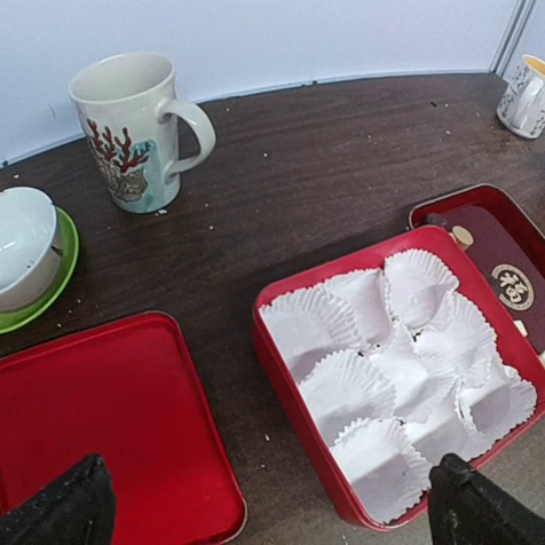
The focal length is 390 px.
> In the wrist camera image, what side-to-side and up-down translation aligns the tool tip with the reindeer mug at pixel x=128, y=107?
Left: 10.9 cm and up: 10.1 cm
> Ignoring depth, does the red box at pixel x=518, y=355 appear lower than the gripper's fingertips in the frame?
No
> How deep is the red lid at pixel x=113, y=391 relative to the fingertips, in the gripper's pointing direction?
About 15.1 cm
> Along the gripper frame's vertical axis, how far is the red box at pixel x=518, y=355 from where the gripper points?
Down: 7.7 cm
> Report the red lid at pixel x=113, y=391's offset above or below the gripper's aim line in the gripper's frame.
Down: 10.4 cm
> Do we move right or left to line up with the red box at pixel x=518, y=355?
Right
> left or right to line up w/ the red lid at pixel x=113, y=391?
Left
